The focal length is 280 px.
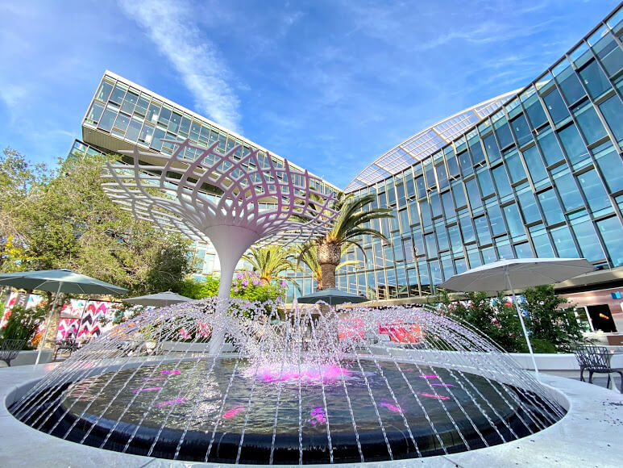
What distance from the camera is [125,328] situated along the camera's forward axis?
5.43 m

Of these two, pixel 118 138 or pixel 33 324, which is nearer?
pixel 33 324

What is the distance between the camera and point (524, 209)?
21.4 metres

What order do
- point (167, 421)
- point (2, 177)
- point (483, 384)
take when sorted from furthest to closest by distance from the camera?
point (2, 177)
point (483, 384)
point (167, 421)

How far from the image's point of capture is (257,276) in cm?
1449

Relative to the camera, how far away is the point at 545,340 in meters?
9.41

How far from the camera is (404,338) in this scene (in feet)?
37.3

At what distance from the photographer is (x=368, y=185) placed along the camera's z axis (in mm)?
36938

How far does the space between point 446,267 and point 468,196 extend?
22.6ft

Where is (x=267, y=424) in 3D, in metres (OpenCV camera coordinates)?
(-0.47, 2.04, 3.02)

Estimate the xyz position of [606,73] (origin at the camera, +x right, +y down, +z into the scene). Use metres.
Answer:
(18.32, -9.94, 17.53)

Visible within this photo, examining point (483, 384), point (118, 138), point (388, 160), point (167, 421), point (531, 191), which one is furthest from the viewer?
point (388, 160)

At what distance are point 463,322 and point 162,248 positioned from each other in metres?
15.0

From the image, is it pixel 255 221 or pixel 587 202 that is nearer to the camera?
pixel 255 221

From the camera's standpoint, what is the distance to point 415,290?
28625mm

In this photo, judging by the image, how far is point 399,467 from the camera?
1.85m

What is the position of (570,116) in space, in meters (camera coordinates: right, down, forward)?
(17.76, -8.05, 19.38)

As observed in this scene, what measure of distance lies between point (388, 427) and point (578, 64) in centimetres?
2752

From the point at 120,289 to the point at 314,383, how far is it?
273 inches

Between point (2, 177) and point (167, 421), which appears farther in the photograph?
point (2, 177)

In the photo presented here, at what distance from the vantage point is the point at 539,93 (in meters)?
21.6

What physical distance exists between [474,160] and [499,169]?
110 inches

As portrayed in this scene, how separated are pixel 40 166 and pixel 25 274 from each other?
32.6 feet
